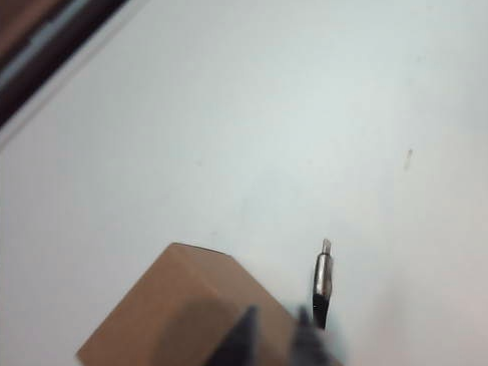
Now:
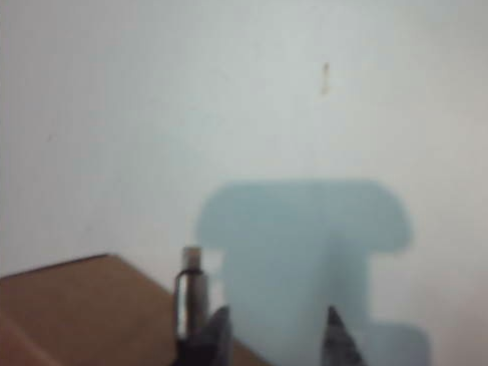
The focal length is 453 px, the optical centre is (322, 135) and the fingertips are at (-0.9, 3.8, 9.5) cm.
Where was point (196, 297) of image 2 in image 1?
[328, 270]
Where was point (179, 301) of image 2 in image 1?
[320, 268]
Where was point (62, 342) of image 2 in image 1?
[223, 287]
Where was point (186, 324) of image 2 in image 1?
[322, 284]
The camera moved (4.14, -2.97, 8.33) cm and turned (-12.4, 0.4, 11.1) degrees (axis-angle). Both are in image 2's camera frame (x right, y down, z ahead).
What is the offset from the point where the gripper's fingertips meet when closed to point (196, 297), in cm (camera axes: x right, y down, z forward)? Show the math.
Same point in image 1: (328, 270)
Lens distortion: small
With the camera's turn undone = (328, 270) rotated by (12.4, -0.4, -11.1) degrees = (340, 166)
Disparity in x = 340 - 196 = 144 px
Pixels from centre = 340 - 322 = 18 px
Depth = (focal length · move right - pixels from centre · move ahead) / disparity = (453 · 4.14 - 18 · 8.33) / 144 = (1875.42 - 149.94) / 144 = 1725.48 / 144 = 12.0 cm
Right of the camera = (x - centre x) · depth / focal length = (196 - 322) · 12.0 / 453 = -3.3 cm
Down from the camera = (y - centre y) · depth / focal length = (297 - 135) · 12.0 / 453 = 4.3 cm
Offset = (right, down, depth) - fingertips = (-3.3, 4.3, 12.0) - (-0.9, 3.8, 9.5) = (-2.4, 0.5, 2.5) cm
Would closing now pinch that exact spot? no
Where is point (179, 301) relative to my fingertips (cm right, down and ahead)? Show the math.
Same point in image 1: (320, 268)
Lens distortion: small
With the camera's turn undone = (320, 268) rotated by (12.4, -0.4, -11.1) degrees = (332, 165)
Disparity in x = 332 - 179 = 153 px
Pixels from centre = 332 - 322 = 10 px
Depth = (focal length · move right - pixels from centre · move ahead) / disparity = (453 · 4.14 - 10 · 8.33) / 153 = (1875.42 - 83.3) / 153 = 1792.12 / 153 = 11.7 cm
Right of the camera = (x - centre x) · depth / focal length = (179 - 322) · 11.7 / 453 = -3.7 cm
Down from the camera = (y - centre y) · depth / focal length = (301 - 135) · 11.7 / 453 = 4.3 cm
Offset = (right, down, depth) - fingertips = (-3.7, 4.3, 11.7) - (-0.9, 3.8, 9.5) = (-2.8, 0.5, 2.2) cm
Would closing now pinch that exact spot? no
